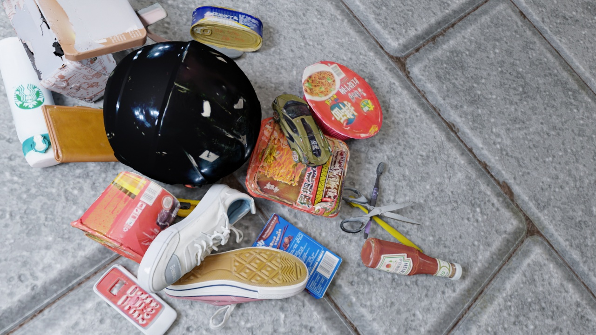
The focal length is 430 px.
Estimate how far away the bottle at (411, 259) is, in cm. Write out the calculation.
Endpoints: (361, 250), (462, 272)
Real size ~ 20.2 cm
Apparent size = sqrt((462 - 361)**2 + (272 - 250)**2) = 103 px
Depth = focal length * real size / apparent size = 430 * 20.2 / 103 = 84.3 cm
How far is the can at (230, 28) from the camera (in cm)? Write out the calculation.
Endpoints: (191, 21), (262, 35)
Real size ~ 14.8 cm
Apparent size = sqrt((262 - 191)**2 + (35 - 21)**2) = 72 px
Depth = focal length * real size / apparent size = 430 * 14.8 / 72 = 88.4 cm
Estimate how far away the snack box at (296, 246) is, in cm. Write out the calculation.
Endpoints: (261, 231), (331, 280)
Real size ~ 15.8 cm
Apparent size = sqrt((331 - 261)**2 + (280 - 231)**2) = 85 px
Depth = focal length * real size / apparent size = 430 * 15.8 / 85 = 79.9 cm
